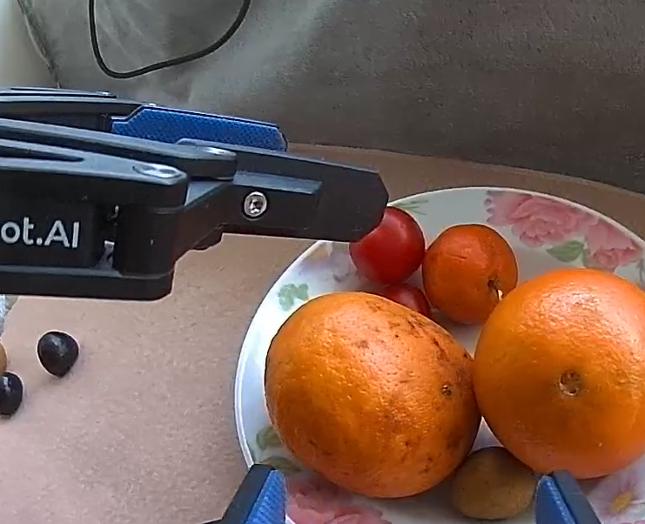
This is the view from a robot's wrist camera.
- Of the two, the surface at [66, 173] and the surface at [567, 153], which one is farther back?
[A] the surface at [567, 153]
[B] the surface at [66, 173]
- [A]
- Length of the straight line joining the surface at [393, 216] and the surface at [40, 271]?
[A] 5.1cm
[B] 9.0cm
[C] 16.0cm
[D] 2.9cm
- [C]
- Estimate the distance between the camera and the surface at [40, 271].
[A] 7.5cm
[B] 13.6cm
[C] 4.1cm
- [A]
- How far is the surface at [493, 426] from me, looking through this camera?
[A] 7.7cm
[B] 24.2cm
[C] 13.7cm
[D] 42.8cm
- [C]
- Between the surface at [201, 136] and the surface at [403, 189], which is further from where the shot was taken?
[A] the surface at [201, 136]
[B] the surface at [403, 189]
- [B]
